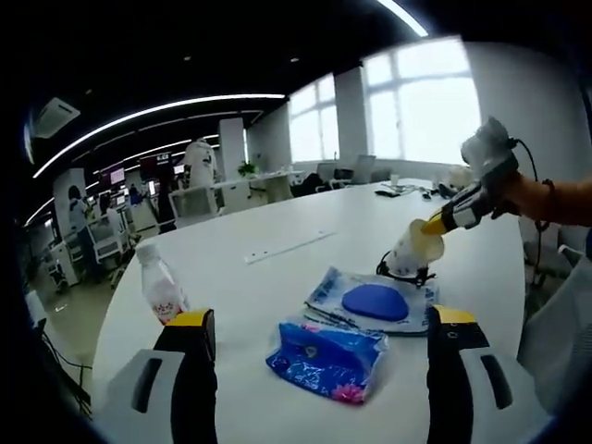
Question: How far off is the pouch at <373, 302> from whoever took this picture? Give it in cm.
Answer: about 29.6 cm

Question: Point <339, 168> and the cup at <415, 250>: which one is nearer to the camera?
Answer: the cup at <415, 250>

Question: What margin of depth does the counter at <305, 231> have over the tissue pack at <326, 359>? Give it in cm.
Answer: about 45.5 cm

